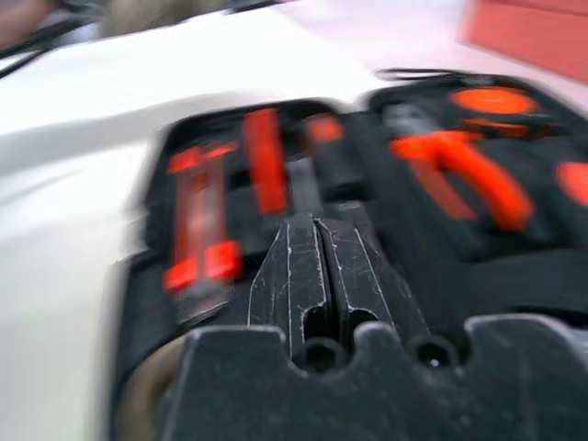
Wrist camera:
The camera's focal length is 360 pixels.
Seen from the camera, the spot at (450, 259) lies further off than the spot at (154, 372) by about 0.027 m.
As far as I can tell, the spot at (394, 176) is 0.213 m from the camera.
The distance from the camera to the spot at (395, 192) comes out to 0.203 m.
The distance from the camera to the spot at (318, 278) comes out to 0.068 m.
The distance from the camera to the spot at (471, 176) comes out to 0.199 m.
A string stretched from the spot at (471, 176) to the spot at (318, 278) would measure 0.165 m.
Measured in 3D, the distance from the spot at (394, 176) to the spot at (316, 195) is 0.047 m.
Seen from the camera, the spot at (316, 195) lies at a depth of 0.217 m.
